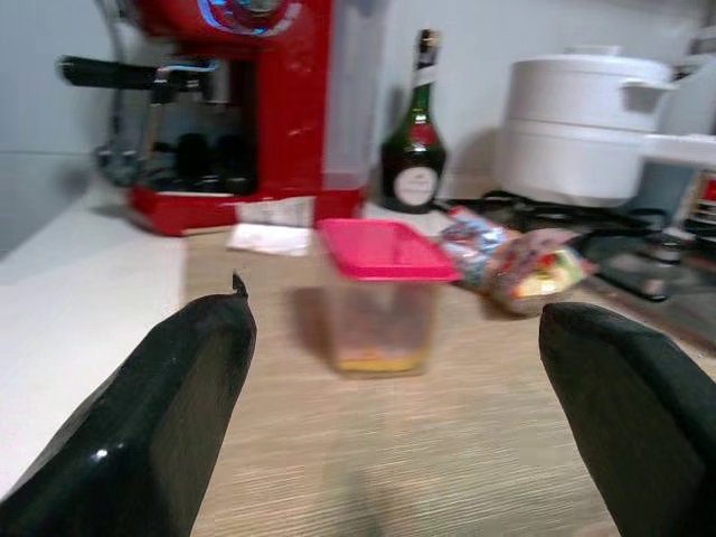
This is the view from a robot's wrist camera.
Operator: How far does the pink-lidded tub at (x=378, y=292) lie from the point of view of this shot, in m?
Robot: I'd say 0.227 metres.
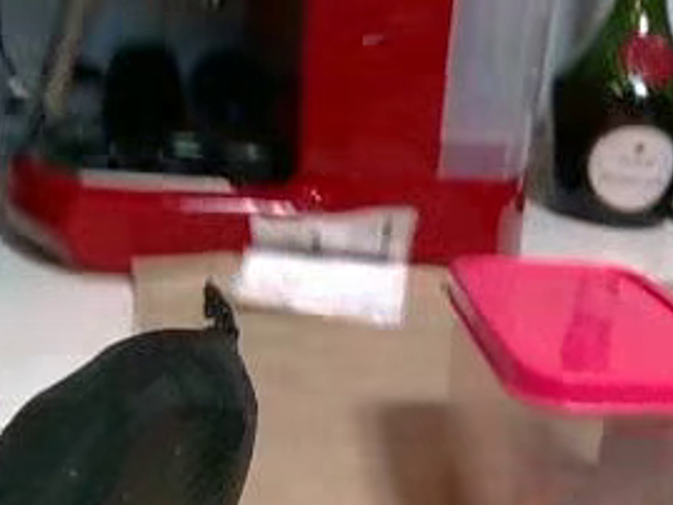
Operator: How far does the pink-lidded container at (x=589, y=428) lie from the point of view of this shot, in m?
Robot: I'd say 0.224 metres.
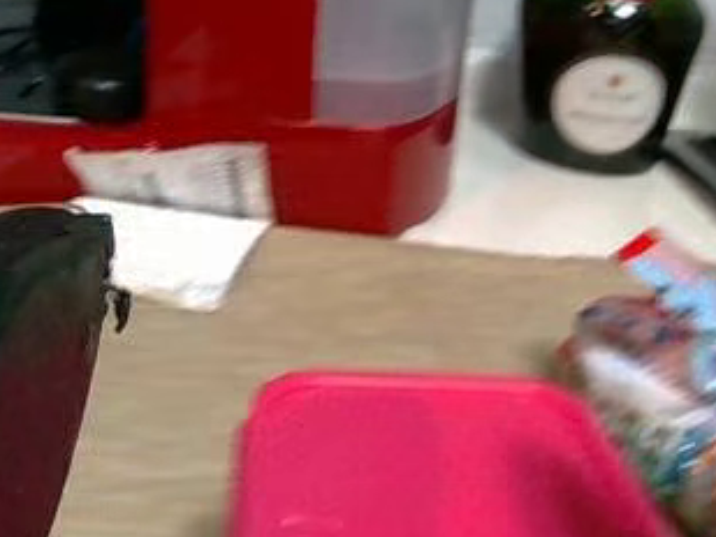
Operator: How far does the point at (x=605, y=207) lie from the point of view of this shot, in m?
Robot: I'd say 0.461 metres.
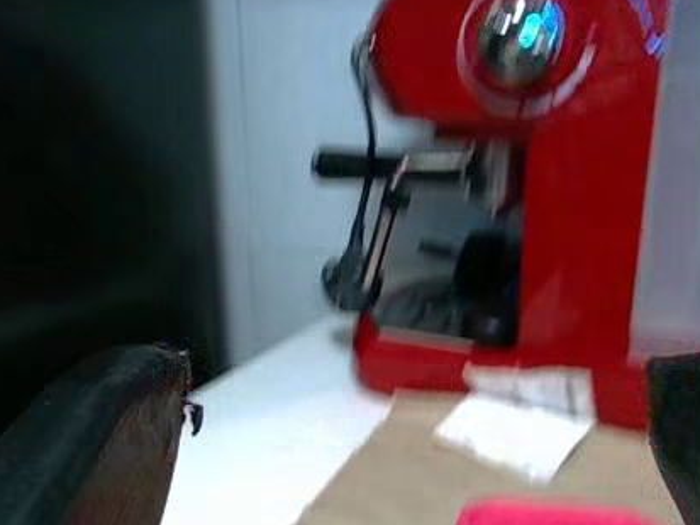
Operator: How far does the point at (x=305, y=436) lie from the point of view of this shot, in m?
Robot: I'd say 0.407 metres.
